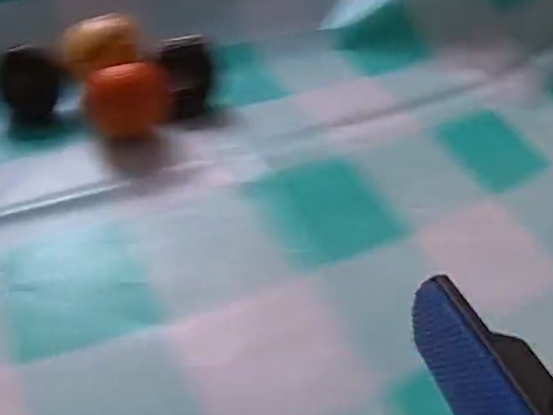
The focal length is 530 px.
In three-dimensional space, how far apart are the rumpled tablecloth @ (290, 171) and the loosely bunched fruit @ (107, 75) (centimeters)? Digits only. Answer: 9.7
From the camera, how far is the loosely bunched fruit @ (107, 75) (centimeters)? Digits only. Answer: 24.7
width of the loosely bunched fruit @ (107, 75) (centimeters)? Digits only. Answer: 4.3
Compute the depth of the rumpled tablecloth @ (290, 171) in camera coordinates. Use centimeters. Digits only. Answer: 24.8
